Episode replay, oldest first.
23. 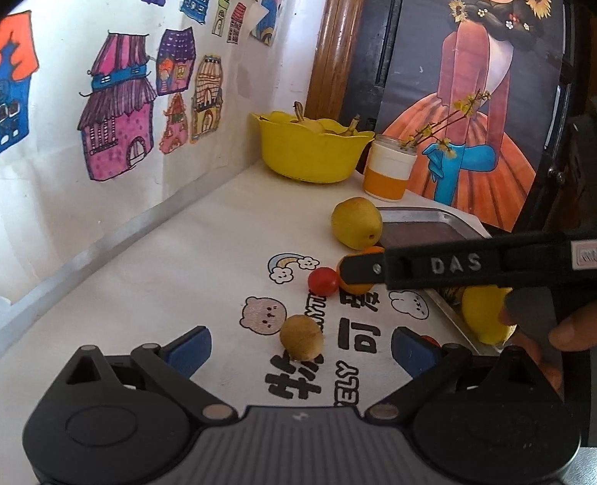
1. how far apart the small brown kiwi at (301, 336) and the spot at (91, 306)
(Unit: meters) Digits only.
0.139
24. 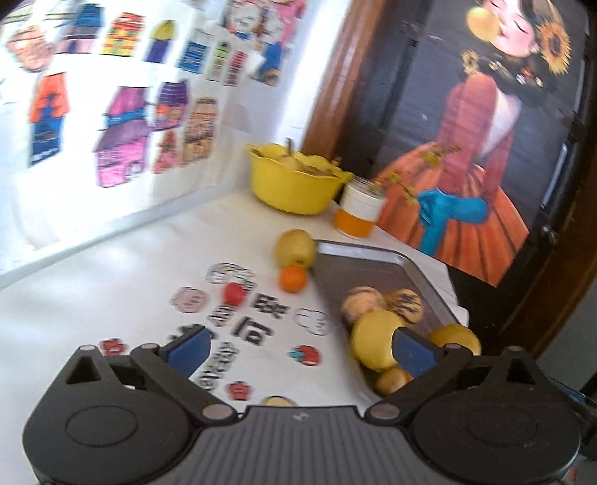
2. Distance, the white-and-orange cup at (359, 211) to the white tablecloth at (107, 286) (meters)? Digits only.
0.425
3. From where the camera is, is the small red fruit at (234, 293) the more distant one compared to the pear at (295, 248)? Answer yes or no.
No.
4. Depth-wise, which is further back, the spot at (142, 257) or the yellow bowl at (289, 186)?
yellow bowl at (289, 186)
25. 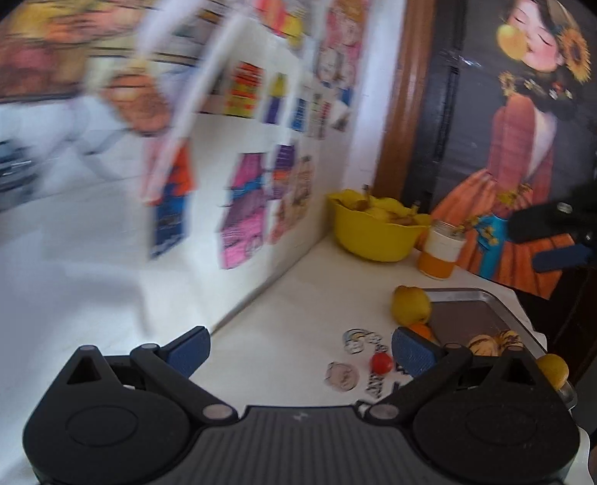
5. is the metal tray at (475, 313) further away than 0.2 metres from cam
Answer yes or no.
Yes.
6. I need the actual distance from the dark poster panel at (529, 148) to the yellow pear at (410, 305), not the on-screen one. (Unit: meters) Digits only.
0.756
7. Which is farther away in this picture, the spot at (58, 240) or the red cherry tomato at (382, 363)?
red cherry tomato at (382, 363)
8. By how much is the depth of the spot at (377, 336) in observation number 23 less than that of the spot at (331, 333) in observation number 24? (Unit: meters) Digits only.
0.092
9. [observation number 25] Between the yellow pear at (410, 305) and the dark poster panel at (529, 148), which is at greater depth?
dark poster panel
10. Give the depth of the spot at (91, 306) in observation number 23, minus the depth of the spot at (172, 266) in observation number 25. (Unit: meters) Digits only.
-0.045
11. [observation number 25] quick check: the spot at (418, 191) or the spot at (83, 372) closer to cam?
spot at (83, 372)
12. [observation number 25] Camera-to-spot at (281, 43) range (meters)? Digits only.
0.223
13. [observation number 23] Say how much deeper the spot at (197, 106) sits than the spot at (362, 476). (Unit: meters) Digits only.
0.226
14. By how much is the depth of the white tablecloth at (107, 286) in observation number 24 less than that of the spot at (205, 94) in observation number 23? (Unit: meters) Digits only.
0.049
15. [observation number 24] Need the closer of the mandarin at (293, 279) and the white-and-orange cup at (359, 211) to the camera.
mandarin
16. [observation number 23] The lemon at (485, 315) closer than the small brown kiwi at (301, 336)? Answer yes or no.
No.
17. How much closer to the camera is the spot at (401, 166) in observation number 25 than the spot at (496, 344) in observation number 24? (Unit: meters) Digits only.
0.241
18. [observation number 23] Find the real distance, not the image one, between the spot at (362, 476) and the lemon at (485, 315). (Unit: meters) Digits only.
0.203
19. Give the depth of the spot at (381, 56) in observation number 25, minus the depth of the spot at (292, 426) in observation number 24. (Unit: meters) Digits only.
0.499
